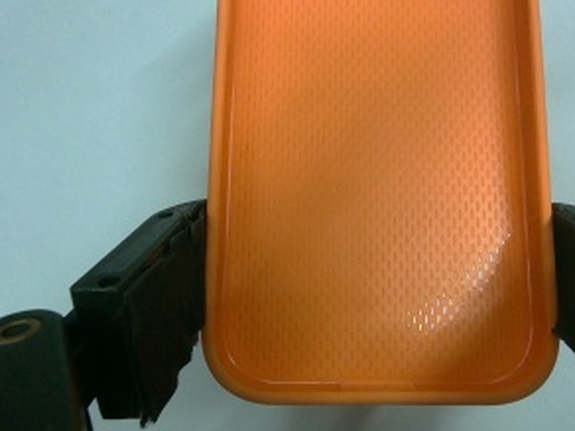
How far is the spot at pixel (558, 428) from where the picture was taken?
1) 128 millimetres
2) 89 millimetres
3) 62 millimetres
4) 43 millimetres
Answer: 1
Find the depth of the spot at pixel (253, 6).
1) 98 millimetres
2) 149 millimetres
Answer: 1
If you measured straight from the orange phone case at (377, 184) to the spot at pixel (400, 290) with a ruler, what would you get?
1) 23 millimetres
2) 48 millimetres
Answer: 1
